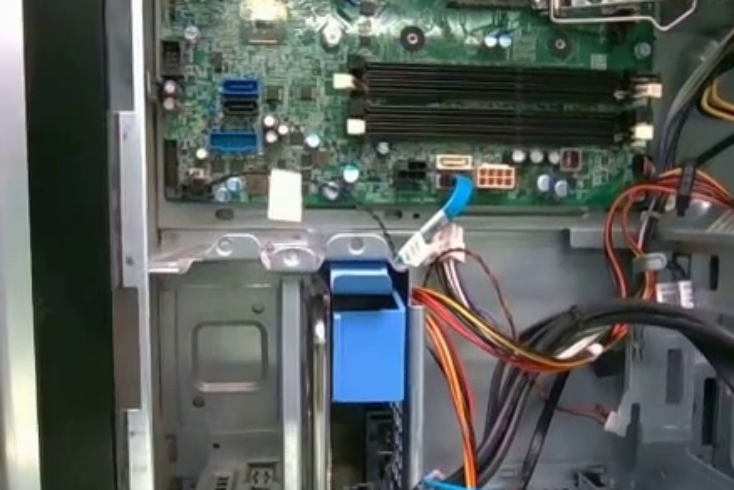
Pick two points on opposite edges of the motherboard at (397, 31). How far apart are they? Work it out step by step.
Physical span ≈ 25.0 cm
Opposite edges: (158, 28), (654, 36)
Apparent span = √((654 − 158)² + (36 − 28)²) = 496 px
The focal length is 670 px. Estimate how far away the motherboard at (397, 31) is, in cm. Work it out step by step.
Depth = focal length × physical span / apparent span = 670 × 25.0 / 496 = 33.8 cm
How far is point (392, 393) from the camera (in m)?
0.194
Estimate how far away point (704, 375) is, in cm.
36.5
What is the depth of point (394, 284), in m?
0.198
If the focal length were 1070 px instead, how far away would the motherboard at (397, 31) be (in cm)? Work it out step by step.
Depth = focal length × physical span / apparent span = 1070 × 25.0 / 496 = 53.9 cm
